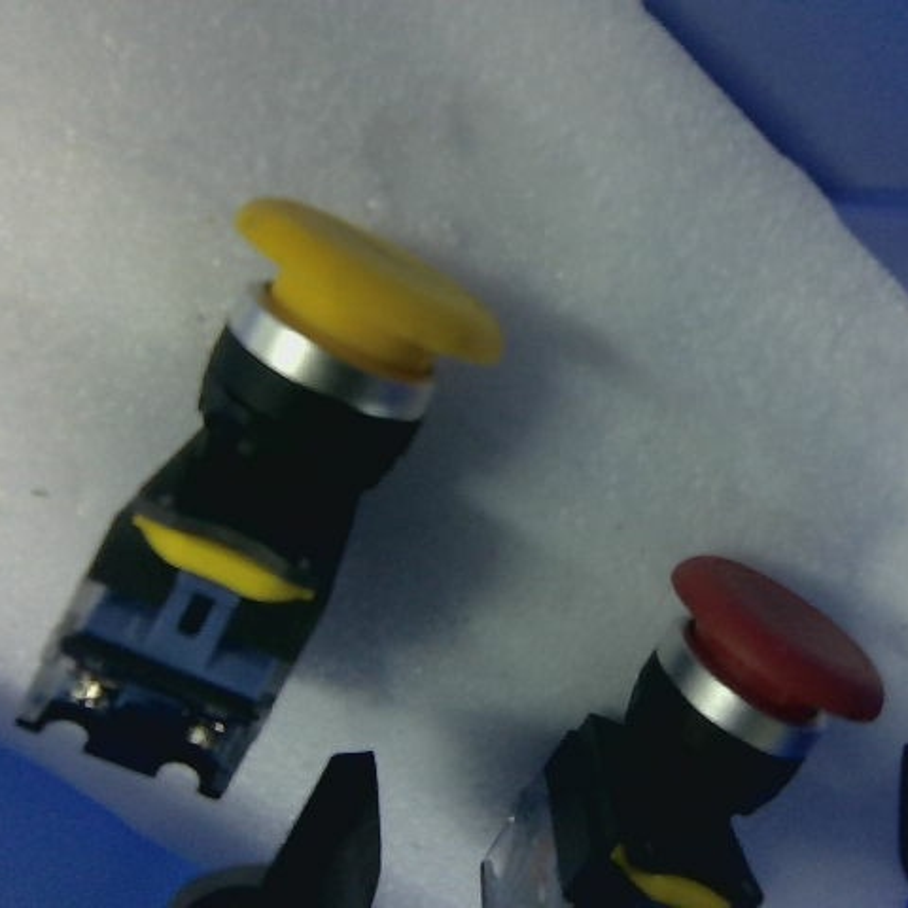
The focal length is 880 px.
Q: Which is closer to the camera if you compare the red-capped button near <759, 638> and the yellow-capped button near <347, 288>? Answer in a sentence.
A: Of the two, the red-capped button near <759, 638> and the yellow-capped button near <347, 288>, the one nearest the camera is the yellow-capped button.
